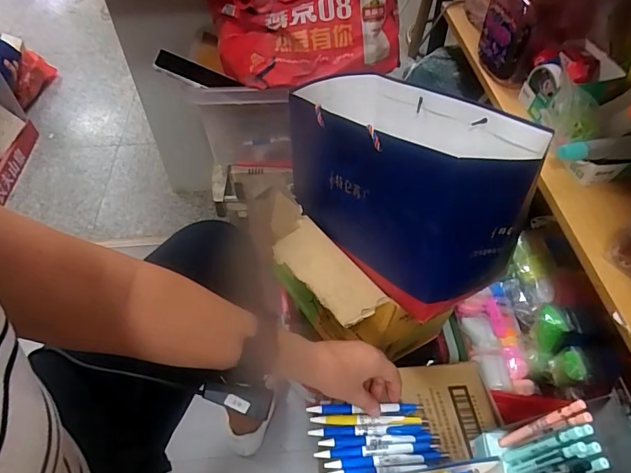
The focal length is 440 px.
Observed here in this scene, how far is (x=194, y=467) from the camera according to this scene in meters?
0.821

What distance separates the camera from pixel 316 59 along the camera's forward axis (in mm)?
704

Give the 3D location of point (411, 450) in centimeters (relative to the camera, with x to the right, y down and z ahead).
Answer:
(10.9, 24.2, 50.0)

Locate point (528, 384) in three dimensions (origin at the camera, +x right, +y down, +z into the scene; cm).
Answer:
(33.1, 23.1, 68.8)

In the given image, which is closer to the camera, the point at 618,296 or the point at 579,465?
the point at 579,465

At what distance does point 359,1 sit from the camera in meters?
0.652

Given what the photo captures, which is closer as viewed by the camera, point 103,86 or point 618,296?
point 618,296

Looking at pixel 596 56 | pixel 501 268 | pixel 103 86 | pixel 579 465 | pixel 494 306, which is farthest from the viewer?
pixel 103 86

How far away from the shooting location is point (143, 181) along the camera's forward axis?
127.9cm

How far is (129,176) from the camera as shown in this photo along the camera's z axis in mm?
1294

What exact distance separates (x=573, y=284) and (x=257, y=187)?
59.4cm

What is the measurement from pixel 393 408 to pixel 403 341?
0.149 meters

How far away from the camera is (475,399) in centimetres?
55.6

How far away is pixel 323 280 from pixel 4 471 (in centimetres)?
38.2

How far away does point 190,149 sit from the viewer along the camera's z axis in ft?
3.507

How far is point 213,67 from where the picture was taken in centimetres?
79.3

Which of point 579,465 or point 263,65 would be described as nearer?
point 579,465

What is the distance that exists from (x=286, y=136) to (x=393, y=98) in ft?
0.823

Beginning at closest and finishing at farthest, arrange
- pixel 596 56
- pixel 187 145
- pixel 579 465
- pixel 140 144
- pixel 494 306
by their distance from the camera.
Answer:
pixel 579 465 → pixel 596 56 → pixel 494 306 → pixel 187 145 → pixel 140 144

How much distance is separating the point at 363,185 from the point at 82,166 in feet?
3.588

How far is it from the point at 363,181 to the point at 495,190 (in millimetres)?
152

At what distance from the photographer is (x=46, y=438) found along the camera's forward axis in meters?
0.251

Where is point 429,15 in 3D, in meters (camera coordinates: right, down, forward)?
(0.336, -0.654, 1.296)
